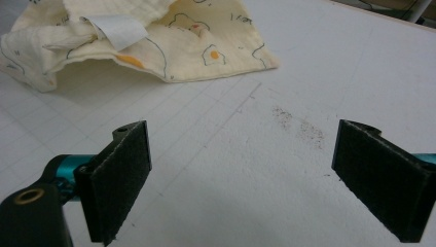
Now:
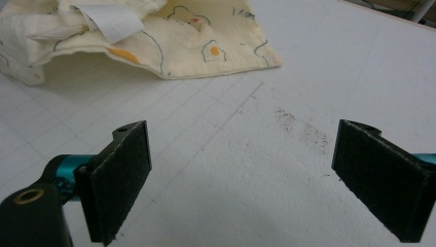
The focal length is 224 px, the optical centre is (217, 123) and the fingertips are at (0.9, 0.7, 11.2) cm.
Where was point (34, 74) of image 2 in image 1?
[48, 81]
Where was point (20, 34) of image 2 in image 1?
[35, 44]
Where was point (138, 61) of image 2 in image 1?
[143, 66]
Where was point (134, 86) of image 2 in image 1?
[139, 90]
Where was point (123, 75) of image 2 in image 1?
[129, 80]
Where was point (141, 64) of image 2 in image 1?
[146, 69]
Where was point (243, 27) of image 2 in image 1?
[241, 31]
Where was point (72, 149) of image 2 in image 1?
[84, 149]
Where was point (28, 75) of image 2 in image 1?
[42, 82]
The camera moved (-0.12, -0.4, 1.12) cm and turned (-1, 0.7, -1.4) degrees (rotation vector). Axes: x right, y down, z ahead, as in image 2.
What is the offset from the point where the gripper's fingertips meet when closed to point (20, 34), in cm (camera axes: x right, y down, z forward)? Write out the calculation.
Match in image 1: (35, 44)
Lens distortion: small
With the camera's turn undone = (35, 44) rotated by (1, -0.7, 1.4) degrees = (31, 34)
Shift in x = 31 − 20 = 11 px
Pixels from centre = 31 − 217 = -186 px
Depth = (focal length × move right − pixels from centre × move ahead) ÷ shift = (224 × (-0.12) − (-186) × 1.12) ÷ 11 = (-26.88 − (-208.32)) ÷ 11 = 181.44 ÷ 11 = 16.5 cm
Right of the camera ≈ -14.7 cm
Down from the camera ≈ -6.6 cm
From the fingertips = (right, down, depth) − fingertips = (-14.7, -6.6, 16.5) − (0.9, 0.7, 11.2) = (-15.6, -7.3, 5.3) cm
Between the fingers? no
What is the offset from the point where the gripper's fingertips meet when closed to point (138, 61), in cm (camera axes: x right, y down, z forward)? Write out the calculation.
Match in image 1: (143, 66)
Lens distortion: small
With the camera's turn undone = (143, 66) rotated by (1, -0.7, 1.4) degrees = (141, 60)
Shift in x = 141 − 138 = 3 px, too small to triangulate
Depth ≈ 17.7 cm
Right of the camera = (x − centre x) × depth ÷ focal length = (138 − 217) × 17.7 ÷ 224 = -6.2 cm
Down from the camera = (y − centre y) × depth ÷ focal length = (61 − 123) × 17.7 ÷ 224 = -4.9 cm
From the fingertips = (right, down, depth) − fingertips = (-6.2, -4.9, 17.7) − (0.9, 0.7, 11.2) = (-7.1, -5.6, 6.5) cm
Between the fingers? no
